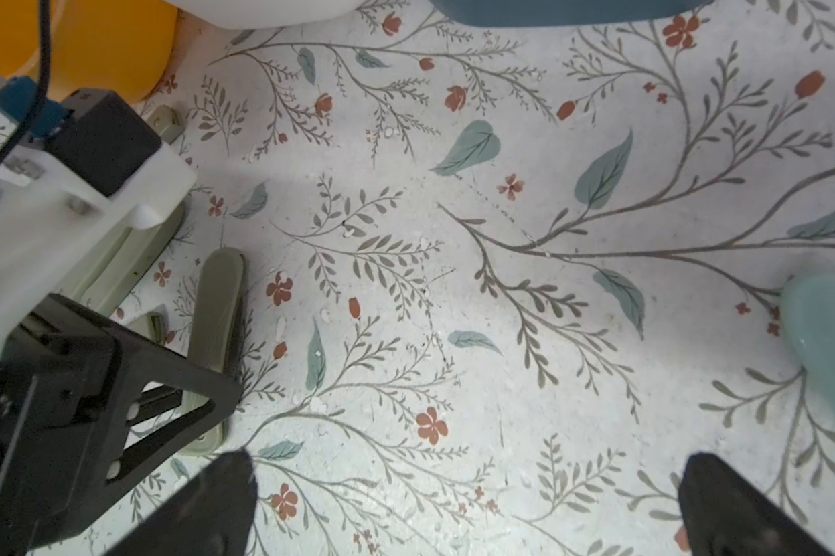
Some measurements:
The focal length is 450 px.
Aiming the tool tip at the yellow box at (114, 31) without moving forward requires 0.20m to the left and 0.07m up.
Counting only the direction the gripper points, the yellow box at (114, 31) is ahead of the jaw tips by 0.21m.
